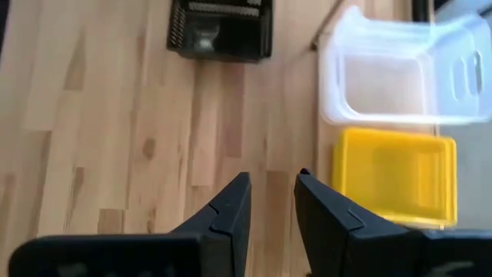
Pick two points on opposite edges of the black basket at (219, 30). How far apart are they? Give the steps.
Actual size ~ 17.5 cm
Opposite edges: (168, 31), (271, 31)
Size in pixels = 271 - 168 = 103 px
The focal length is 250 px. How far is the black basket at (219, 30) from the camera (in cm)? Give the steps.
Distance = focal length * actual size / size in pixels = 250 * 17.5 / 103 = 42.5 cm
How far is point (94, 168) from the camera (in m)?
0.397
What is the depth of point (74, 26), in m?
0.421
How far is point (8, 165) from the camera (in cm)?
38.6
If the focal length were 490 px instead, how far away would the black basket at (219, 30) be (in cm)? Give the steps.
Distance = focal length * actual size / size in pixels = 490 * 17.5 / 103 = 83.3 cm
